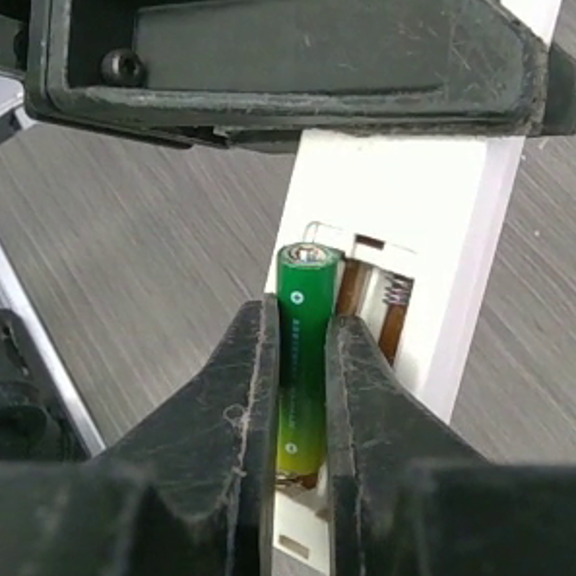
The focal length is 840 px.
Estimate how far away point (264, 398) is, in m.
0.101
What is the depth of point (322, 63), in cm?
14.0
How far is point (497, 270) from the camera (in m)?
0.512
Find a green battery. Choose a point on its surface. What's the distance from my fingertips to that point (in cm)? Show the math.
Where the fingertips would meet: at (303, 330), depth ~ 14.9 cm
Green battery: at (307, 262), depth ~ 13.6 cm
Ahead = object depth - fingertip depth = 13.6 - 14.9 = -1.3 cm
Right of the fingertips ~ 0.1 cm
Down from the fingertips ~ -1.2 cm
Total distance = sqrt(ahead**2 + right**2 + down**2) = sqrt((-1.3)**2 + 0.1**2 + (-1.2)**2) = 1.8 cm
